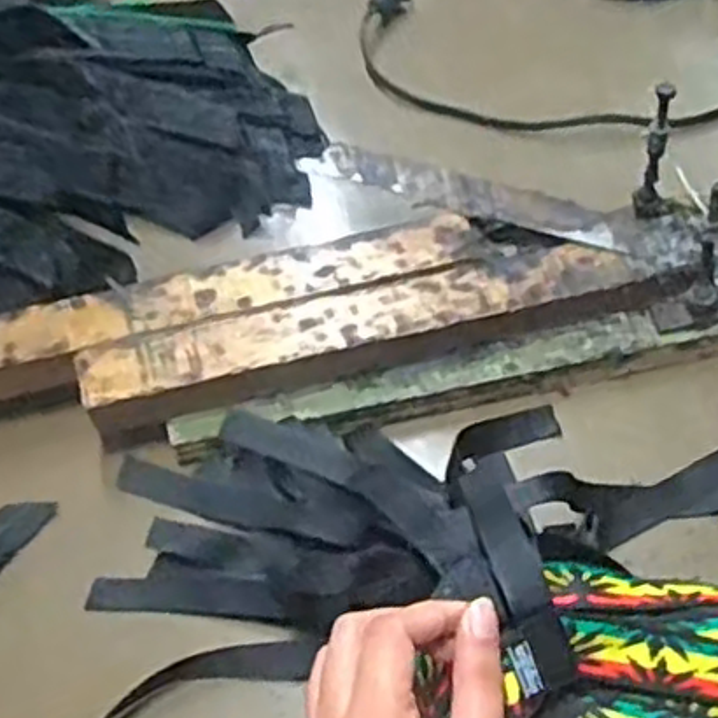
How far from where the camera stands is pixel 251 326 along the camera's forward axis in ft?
1.778

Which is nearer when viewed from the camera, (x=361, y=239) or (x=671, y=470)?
(x=671, y=470)

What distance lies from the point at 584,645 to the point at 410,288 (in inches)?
9.11

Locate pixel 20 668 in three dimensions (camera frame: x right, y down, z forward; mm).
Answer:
(-152, 141, 471)

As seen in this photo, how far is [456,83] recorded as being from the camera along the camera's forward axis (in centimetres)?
74.5

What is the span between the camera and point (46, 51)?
60.0 cm

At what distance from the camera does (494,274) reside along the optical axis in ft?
1.785

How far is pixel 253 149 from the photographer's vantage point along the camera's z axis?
26.17 inches

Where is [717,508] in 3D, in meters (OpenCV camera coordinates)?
(0.176, 0.072, 0.477)

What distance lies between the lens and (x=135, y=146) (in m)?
0.637

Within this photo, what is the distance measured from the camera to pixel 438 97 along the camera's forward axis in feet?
2.406

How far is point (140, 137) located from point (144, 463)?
20.3 cm

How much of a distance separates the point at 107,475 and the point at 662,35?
0.479m

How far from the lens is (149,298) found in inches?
22.11

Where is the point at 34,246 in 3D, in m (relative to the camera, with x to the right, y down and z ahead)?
(-0.162, -0.052, 0.577)

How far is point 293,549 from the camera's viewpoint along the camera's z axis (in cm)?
48.7

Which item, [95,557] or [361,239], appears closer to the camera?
[95,557]

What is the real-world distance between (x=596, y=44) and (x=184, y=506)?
446 millimetres

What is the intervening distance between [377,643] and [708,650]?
0.445 feet

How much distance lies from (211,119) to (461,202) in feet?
0.540
